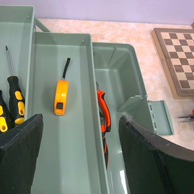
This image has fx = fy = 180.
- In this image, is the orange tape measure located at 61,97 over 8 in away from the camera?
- Yes.
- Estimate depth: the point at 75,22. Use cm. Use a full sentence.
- The distance between the lens and the point at 75,22 is 64.5 cm.
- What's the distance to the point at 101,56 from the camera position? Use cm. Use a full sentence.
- The z-distance from the camera to the point at 101,56 is 52.1 cm.
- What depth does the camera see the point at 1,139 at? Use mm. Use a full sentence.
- The estimated depth of the point at 1,139 from the camera is 86 mm.
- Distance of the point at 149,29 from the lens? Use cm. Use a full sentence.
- The point at 149,29 lies at roughly 70.9 cm from the camera.
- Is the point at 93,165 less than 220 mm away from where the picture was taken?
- No.
